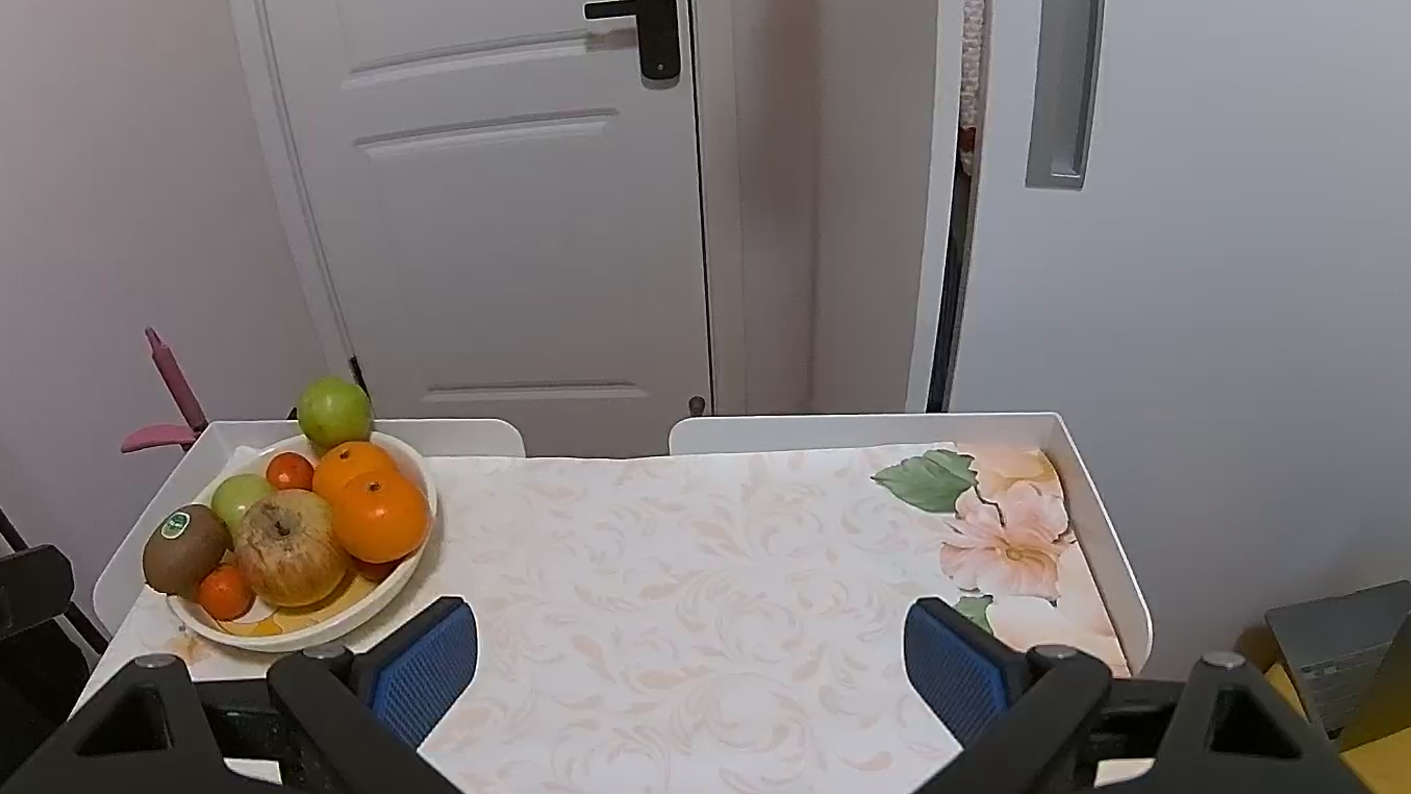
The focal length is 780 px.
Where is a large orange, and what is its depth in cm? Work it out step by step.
Location: (382, 515)
Endpoints: (372, 472), (388, 561)
Apparent size = √((388 - 372)² + (561 - 472)²) = 90 px
Physical size ≈ 5.1 cm
Distance = focal length · physical size / apparent size = 780 · 5.1 / 90 = 44.2 cm
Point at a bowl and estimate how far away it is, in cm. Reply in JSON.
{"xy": [267, 628], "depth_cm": 41.9}
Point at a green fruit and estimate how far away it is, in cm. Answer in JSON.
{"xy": [336, 412], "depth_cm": 49.0}
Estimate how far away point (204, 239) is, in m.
1.095
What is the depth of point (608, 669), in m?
0.402
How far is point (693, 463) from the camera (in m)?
0.527
